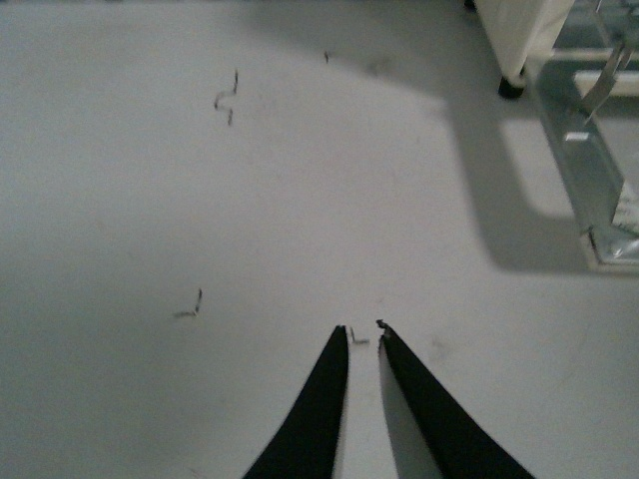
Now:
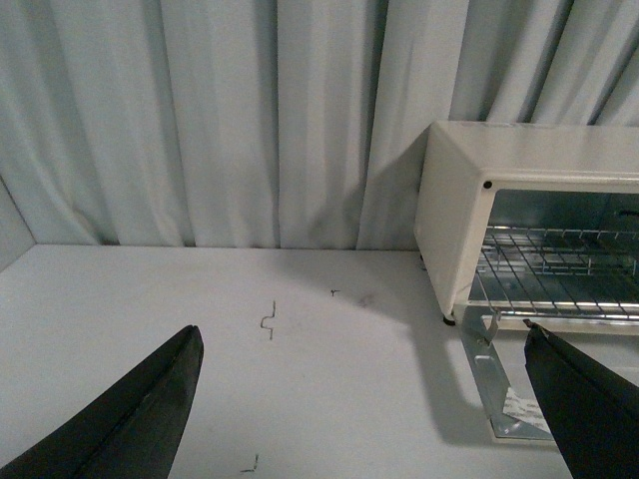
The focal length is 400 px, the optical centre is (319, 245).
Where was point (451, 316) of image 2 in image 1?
[520, 79]
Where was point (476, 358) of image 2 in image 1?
[565, 140]
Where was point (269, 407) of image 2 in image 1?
[222, 221]
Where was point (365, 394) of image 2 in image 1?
[374, 200]
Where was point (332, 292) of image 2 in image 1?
[327, 57]
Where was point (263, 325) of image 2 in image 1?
[218, 106]
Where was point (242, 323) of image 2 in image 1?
[186, 104]
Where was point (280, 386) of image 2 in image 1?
[241, 191]
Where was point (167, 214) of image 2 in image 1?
out of view
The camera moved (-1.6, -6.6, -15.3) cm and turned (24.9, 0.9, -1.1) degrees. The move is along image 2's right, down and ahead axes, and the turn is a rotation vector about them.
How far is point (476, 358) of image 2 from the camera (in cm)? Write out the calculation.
Match in image 1: (565, 140)
Lens distortion: small
With the camera's turn undone = (565, 140) rotated by (-24.9, -0.9, 1.1) degrees = (553, 322)
Parallax in x = 553 - 476 = 77 px
Pixels from centre = 553 - 319 = 234 px
Depth = (focal length * move right - pixels from centre * move ahead) / parallax = (400 * (-1.6) - 234 * (-15.3)) / 77 = (-640 - (-3580.2)) / 77 = 2940.2 / 77 = 38.2 cm
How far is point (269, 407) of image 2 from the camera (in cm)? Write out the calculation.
Match in image 1: (222, 221)
Lens distortion: small
With the camera's turn undone = (222, 221) rotated by (-24.9, -0.9, 1.1) degrees = (207, 400)
Parallax in x = 207 - 269 = -62 px
Pixels from centre = 207 - 319 = -112 px
Depth = (focal length * move right - pixels from centre * move ahead) / parallax = (400 * (-1.6) - (-112) * (-15.3)) / (-62) = (-640 - 1713.6) / (-62) = -2353.6 / (-62) = 38.0 cm
